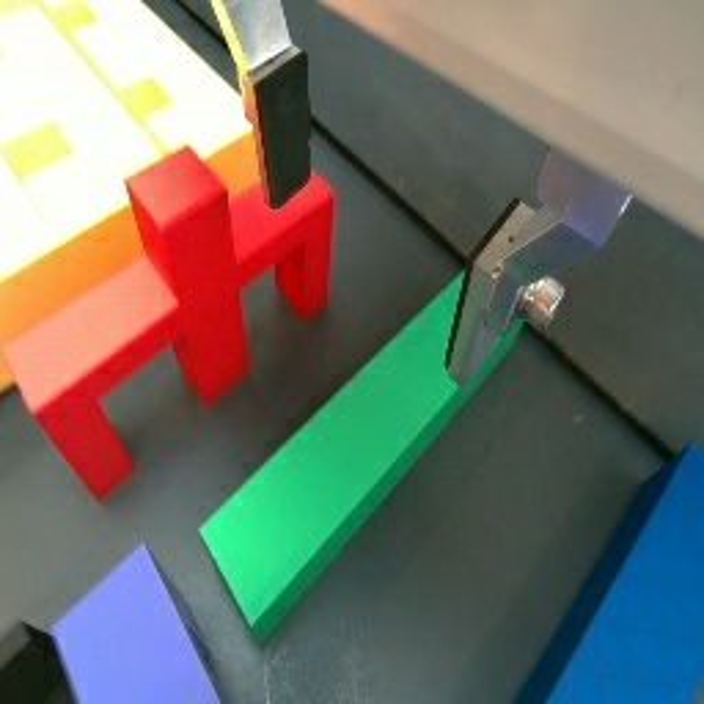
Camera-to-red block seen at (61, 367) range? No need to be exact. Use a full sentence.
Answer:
The range from the camera to the red block seen at (61, 367) is 17 centimetres.
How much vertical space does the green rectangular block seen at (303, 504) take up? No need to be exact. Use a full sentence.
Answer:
The green rectangular block seen at (303, 504) rises 4 centimetres from the work surface.
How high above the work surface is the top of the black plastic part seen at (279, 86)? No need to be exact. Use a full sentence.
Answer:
Measured up from the work surface, the highest point of the black plastic part seen at (279, 86) is at 15 centimetres.
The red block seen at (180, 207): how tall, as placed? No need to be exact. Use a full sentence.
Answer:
The red block seen at (180, 207) rises 10 centimetres from the work surface.
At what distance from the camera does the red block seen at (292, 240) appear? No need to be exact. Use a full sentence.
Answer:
Looking through the camera, the red block seen at (292, 240) is about 22 centimetres away.
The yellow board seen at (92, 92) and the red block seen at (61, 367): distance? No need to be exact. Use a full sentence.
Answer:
The distance separating the yellow board seen at (92, 92) and the red block seen at (61, 367) is roughly 18 centimetres.
